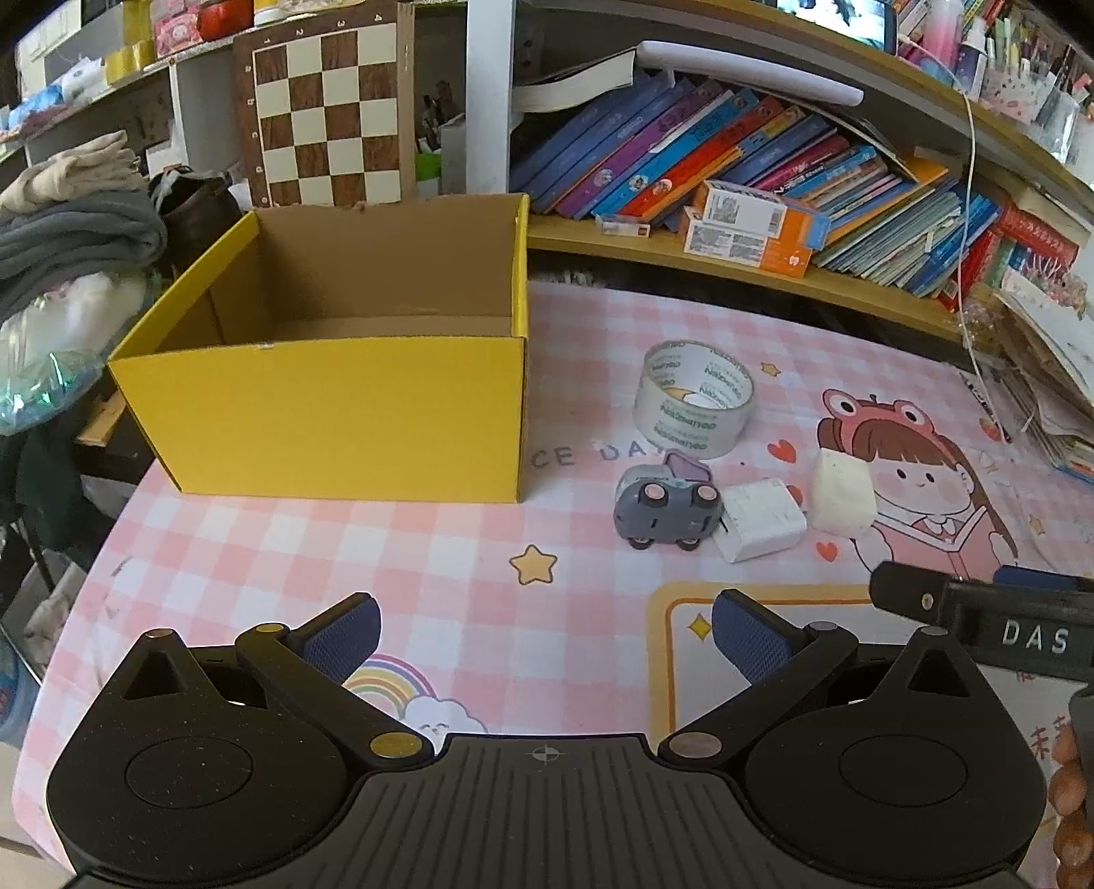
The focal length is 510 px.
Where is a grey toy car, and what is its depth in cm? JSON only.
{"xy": [670, 501], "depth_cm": 26.8}
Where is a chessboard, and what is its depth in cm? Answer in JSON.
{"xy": [325, 85], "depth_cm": 27.9}
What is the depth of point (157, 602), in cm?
23.3
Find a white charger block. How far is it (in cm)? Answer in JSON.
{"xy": [841, 498], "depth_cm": 29.4}
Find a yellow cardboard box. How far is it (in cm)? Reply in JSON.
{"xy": [332, 353], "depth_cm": 21.7}
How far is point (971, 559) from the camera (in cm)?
29.8
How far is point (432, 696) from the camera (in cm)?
22.4
